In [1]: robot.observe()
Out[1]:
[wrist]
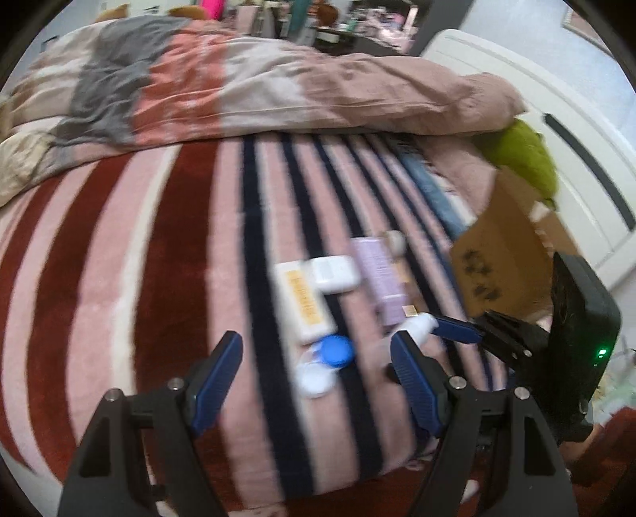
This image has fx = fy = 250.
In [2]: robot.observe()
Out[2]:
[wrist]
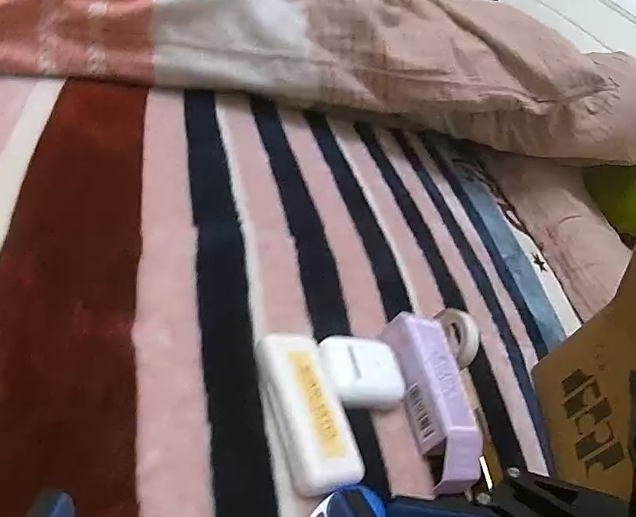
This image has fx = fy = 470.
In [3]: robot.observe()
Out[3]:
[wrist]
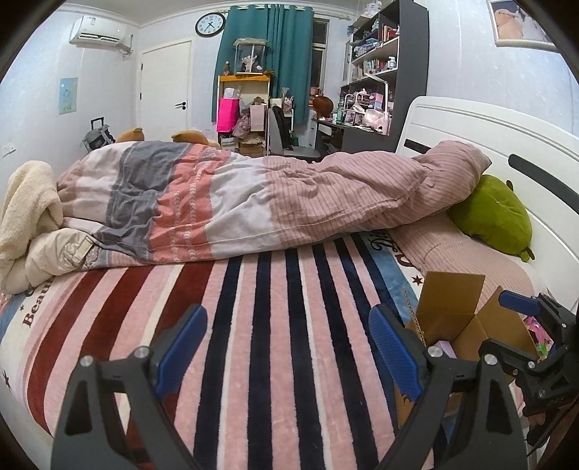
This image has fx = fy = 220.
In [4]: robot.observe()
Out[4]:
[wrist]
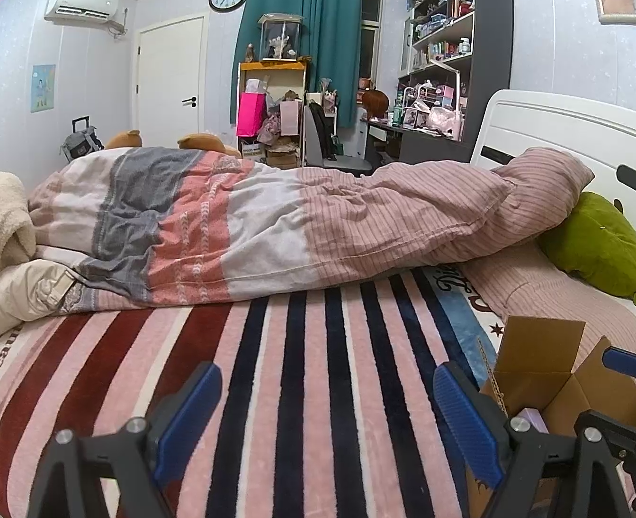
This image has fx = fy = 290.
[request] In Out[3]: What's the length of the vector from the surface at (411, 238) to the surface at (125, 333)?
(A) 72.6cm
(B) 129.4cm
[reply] (A)
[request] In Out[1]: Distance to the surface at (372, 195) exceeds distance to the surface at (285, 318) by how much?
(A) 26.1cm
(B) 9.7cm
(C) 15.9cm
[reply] (C)
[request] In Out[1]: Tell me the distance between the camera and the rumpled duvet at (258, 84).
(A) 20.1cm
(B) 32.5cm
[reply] (B)
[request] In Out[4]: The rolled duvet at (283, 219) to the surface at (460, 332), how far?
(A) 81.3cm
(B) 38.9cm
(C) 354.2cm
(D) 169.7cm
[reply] (B)
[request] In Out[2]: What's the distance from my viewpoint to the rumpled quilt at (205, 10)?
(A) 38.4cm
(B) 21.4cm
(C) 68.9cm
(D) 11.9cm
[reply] (A)
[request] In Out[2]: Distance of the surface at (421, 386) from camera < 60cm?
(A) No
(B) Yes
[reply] (B)
